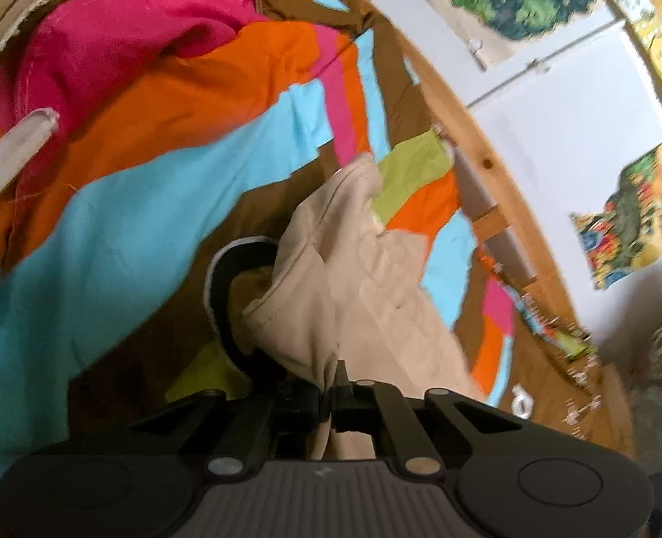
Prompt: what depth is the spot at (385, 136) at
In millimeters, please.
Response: 398 mm

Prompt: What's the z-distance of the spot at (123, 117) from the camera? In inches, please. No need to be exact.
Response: 4 in

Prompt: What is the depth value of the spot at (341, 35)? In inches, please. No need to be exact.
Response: 12 in

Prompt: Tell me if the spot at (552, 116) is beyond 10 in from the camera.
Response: Yes

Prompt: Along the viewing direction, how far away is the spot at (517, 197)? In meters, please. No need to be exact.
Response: 0.57 m

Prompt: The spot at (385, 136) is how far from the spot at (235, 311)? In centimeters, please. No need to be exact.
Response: 30 cm

